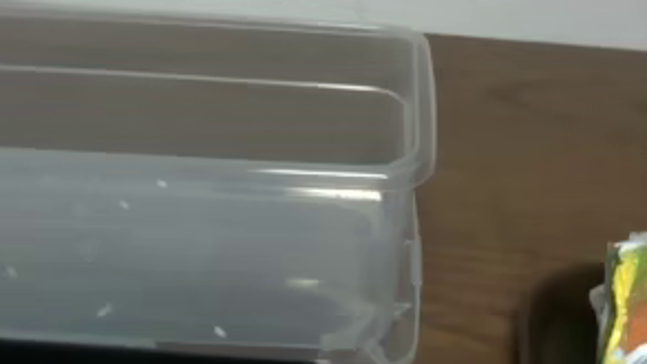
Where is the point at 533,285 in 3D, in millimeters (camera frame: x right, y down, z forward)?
(104, 51, 349)

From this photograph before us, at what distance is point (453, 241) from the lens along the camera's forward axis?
380 mm

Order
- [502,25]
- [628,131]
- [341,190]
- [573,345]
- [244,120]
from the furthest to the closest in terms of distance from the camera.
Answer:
[502,25], [628,131], [244,120], [573,345], [341,190]

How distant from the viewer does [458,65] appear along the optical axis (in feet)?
1.818

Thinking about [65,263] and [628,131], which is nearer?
[65,263]

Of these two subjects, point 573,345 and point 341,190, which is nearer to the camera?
point 341,190

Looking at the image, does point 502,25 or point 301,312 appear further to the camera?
point 502,25

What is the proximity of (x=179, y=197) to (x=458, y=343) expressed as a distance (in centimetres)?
13.8

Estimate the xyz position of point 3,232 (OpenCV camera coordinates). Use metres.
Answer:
(-0.136, 0.021, 0.322)

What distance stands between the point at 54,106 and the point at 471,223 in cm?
23.7

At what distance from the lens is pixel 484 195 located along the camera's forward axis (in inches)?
16.35

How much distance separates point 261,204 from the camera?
0.933 ft

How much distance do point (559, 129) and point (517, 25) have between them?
0.482ft

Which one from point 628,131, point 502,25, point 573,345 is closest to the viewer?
point 573,345

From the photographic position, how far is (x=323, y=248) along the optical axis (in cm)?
31.1

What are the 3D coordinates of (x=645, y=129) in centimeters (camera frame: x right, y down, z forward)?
(22.3, -3.7, 47.6)

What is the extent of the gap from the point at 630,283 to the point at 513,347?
0.075m

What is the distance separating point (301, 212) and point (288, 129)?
119 mm

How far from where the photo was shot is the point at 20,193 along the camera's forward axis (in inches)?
11.40

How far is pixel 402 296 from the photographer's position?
13.39 inches

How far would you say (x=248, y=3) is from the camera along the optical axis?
0.616 m

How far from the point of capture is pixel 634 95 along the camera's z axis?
0.515 m

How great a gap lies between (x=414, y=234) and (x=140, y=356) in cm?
16.5
